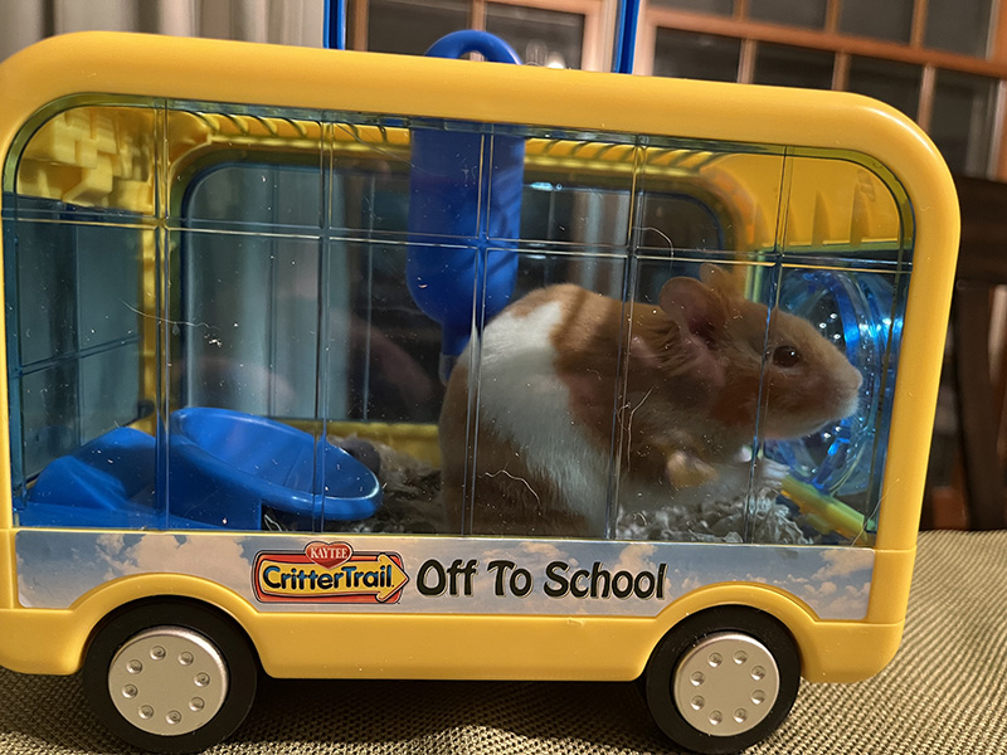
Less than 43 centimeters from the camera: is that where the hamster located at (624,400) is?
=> Yes
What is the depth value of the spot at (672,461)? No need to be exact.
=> Approx. 28 centimeters
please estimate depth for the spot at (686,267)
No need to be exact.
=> Approx. 27 centimeters
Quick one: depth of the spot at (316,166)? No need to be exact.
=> Approx. 26 centimeters
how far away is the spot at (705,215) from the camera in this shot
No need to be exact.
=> Approx. 27 centimeters
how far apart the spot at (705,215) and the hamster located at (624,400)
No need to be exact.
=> Approx. 6 centimeters
